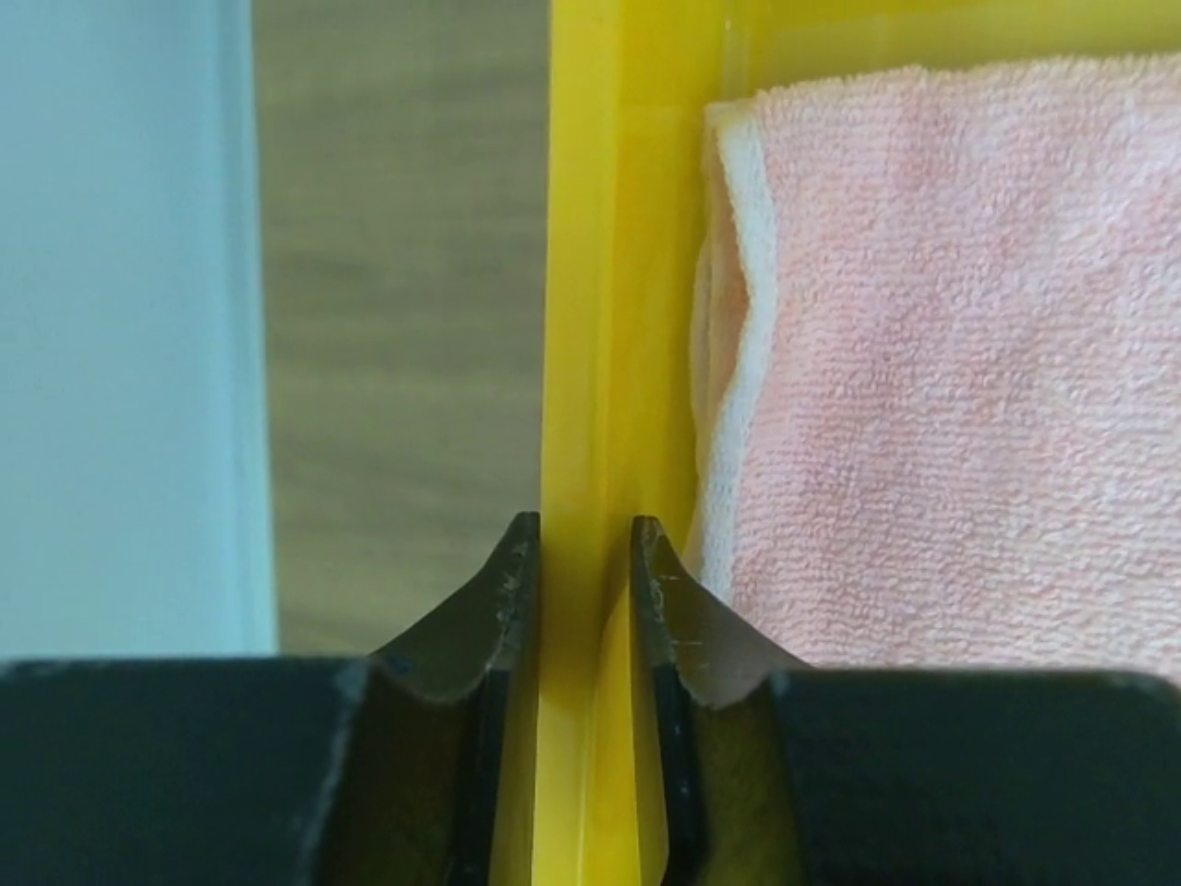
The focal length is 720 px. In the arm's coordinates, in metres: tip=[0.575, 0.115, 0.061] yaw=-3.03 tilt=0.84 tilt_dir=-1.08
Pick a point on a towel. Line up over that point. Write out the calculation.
Towel: pixel (936, 314)
Going straight down, the gripper lands at: (634, 492)
Error right in the picture ≈ 0.068 m
Error up in the picture ≈ 0.042 m
Picture right, in the arm's axes = (cos(yaw), sin(yaw)) = (cos(-3.03), sin(-3.03)) = (-0.994, -0.111)
Picture up, in the arm's axes = (-sin(yaw), cos(yaw)) = (0.111, -0.994)
Move = error right × picture right + error up × picture up = 0.068 × (-0.994, -0.111) + 0.042 × (0.111, -0.994) = (-0.063, -0.049) m
Target = tip + move = (0.575, 0.115) + (-0.063, -0.049) = (0.512, 0.066) m
Distance to move = √((-0.063)² + (-0.049)²) = 0.080 m
Lined up to begin with (within 0.02 m)? 0.080 ≥ 0.02, so no
